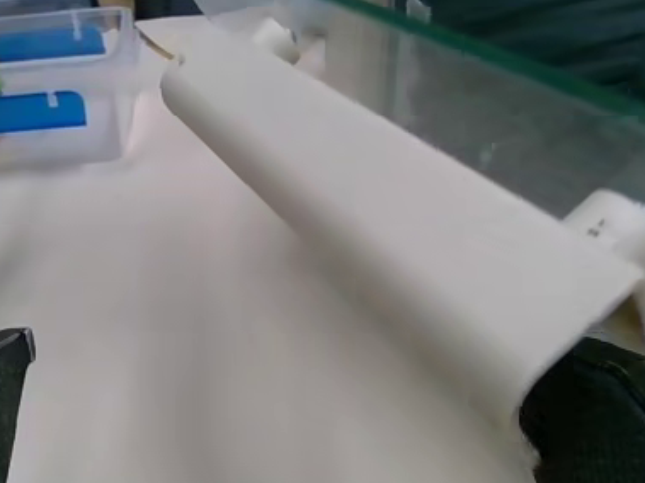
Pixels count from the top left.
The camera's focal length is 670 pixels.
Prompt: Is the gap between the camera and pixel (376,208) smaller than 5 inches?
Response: Yes

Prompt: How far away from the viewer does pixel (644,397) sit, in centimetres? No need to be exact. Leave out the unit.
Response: 7

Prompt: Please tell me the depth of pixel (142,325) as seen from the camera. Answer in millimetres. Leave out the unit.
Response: 280

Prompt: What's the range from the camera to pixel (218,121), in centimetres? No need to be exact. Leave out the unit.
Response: 14

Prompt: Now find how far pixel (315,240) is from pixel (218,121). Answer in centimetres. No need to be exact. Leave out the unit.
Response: 4

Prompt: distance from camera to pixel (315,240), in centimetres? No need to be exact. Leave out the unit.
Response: 12

